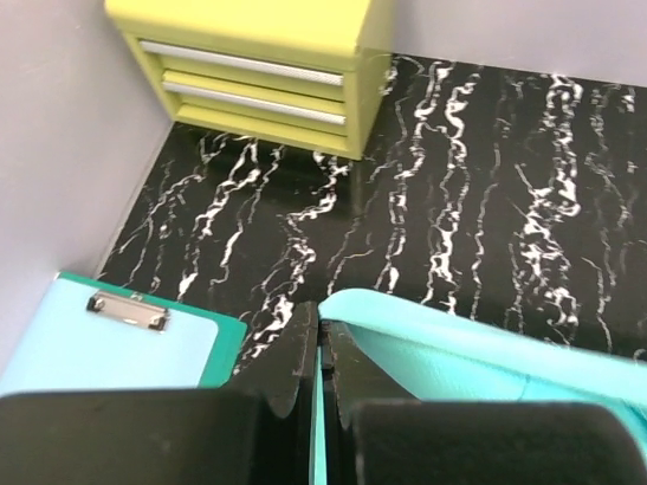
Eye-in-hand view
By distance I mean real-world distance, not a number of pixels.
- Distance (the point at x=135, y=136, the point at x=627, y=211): 62.1 centimeters
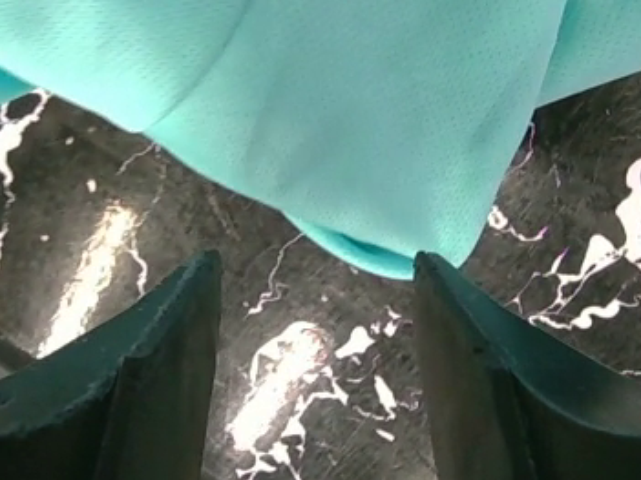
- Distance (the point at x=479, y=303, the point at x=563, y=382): 3.1 centimeters
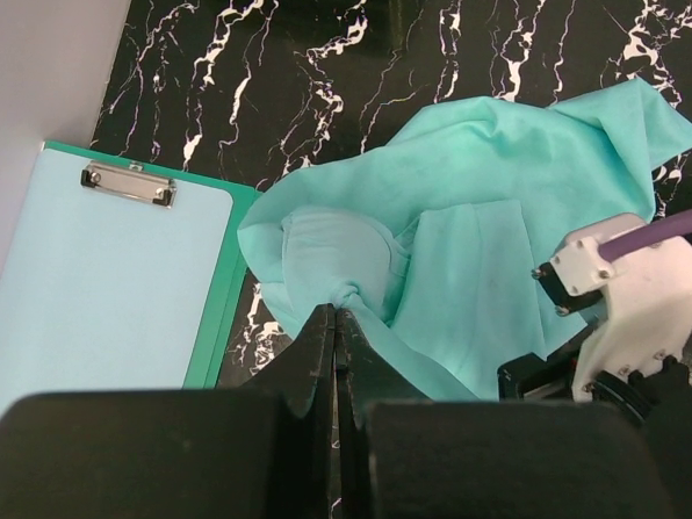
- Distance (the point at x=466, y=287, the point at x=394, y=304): 5.6 centimeters
